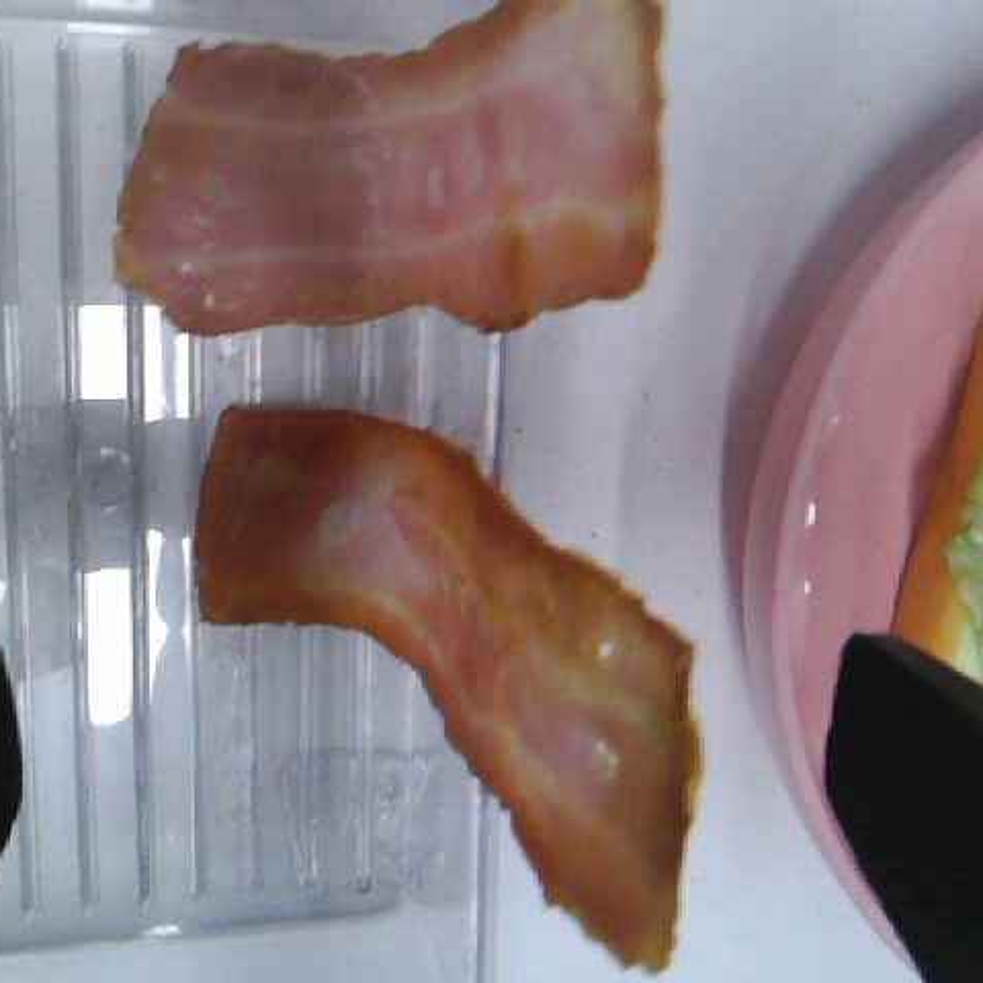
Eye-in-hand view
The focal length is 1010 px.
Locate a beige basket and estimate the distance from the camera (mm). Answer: I can't spot any beige basket.
